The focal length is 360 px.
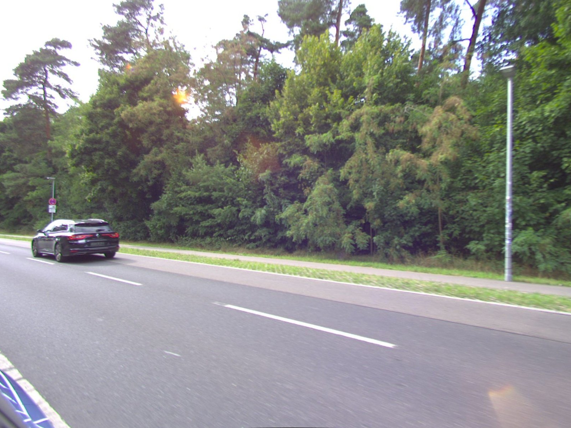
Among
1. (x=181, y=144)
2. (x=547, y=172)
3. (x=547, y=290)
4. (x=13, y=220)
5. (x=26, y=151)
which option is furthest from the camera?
(x=13, y=220)

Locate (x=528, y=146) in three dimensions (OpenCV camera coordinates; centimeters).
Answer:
(846, -227, 1217)

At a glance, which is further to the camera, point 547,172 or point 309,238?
point 309,238

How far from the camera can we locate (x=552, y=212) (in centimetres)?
1139

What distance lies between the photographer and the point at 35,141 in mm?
45007

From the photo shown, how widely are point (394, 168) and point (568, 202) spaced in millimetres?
5902

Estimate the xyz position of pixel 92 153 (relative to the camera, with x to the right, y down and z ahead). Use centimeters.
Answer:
(-1415, -433, 2653)

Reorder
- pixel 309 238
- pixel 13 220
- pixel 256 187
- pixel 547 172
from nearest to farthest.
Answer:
pixel 547 172 < pixel 309 238 < pixel 256 187 < pixel 13 220

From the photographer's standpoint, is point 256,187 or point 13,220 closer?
point 256,187

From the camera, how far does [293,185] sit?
18.9 metres

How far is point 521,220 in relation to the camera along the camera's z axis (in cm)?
1068

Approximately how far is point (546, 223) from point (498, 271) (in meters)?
2.15

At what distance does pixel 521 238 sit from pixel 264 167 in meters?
12.2

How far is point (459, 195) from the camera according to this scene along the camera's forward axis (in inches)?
533

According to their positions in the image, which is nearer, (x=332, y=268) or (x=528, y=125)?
(x=332, y=268)

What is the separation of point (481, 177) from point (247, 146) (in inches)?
500

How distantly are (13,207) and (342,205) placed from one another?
52.1 m

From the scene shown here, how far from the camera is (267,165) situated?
67.9ft

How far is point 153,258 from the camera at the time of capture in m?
13.9

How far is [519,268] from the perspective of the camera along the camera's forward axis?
10.8m

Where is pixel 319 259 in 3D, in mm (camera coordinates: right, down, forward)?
(1425, 1856, 14901)

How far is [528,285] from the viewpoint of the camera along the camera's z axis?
8276 mm

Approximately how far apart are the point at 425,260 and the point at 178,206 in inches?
606
